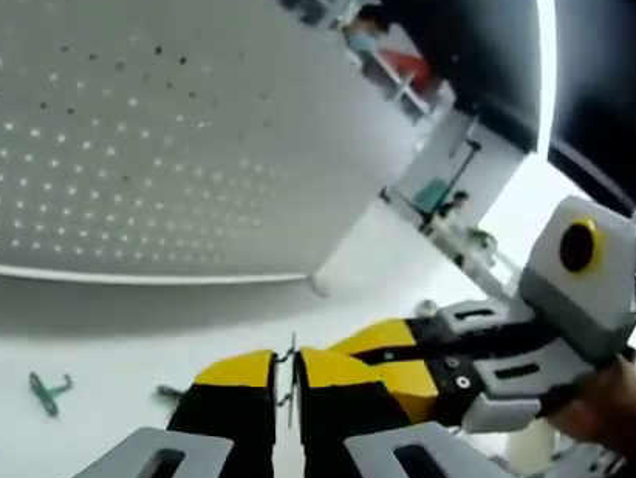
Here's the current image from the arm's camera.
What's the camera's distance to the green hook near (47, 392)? 18.7 cm
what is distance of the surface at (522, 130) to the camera 452.8 cm
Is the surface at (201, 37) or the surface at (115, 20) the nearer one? the surface at (115, 20)
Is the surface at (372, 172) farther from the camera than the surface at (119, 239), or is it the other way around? the surface at (372, 172)
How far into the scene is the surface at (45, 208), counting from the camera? 23.6 cm
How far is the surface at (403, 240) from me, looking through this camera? 156.6 cm
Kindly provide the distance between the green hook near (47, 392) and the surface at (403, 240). 152.3 cm
